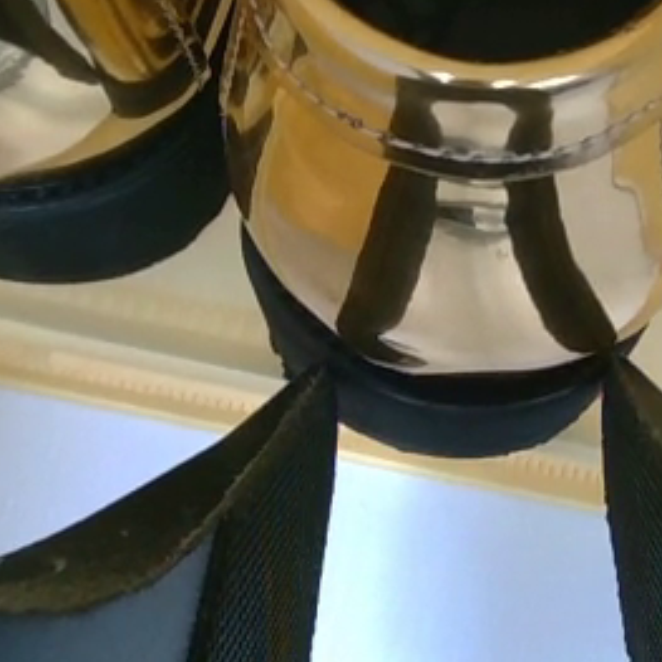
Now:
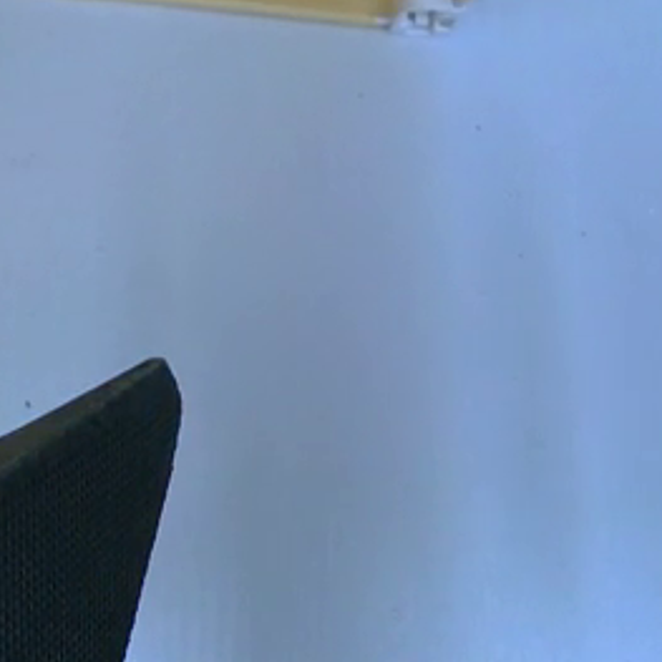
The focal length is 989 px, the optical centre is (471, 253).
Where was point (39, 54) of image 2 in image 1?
hidden
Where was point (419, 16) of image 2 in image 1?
out of view
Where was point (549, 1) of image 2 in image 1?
out of view
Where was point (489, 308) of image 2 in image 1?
out of view
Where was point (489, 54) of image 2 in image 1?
out of view
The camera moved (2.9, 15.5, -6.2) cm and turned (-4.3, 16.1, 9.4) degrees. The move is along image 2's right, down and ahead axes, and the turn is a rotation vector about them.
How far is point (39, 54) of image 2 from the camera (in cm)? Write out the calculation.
Same point in image 1: hidden, so can't triangulate
Estimated depth ~ 36.2 cm
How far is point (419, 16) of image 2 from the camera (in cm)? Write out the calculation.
Same point in image 1: out of view, so can't triangulate
Estimated depth ~ 40.3 cm
